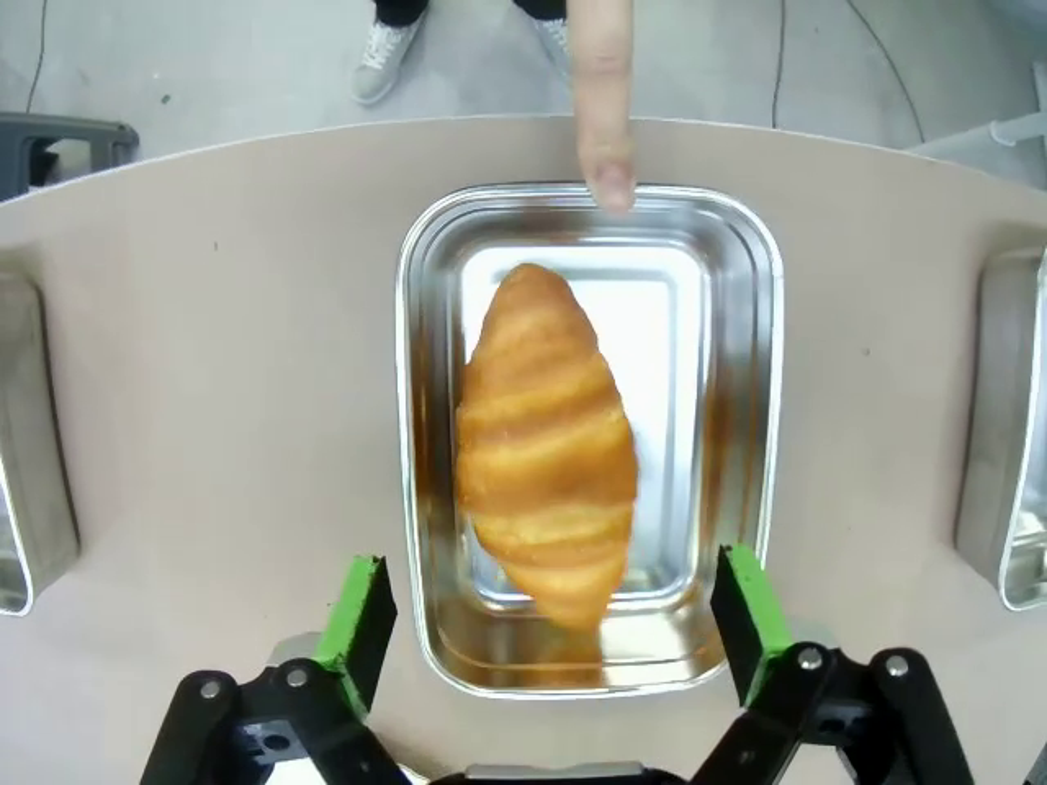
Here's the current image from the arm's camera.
Ignoring the half of the frame that the part of the container seen at (743, 409) is missing from, which half remains to look at, right or left? Format: JSON
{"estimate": "right"}

Compared with panning left, does panning the camera right carry less or more chance of the container seen at (743, 409) blocking the middle of the view? Format: JSON
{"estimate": "more"}

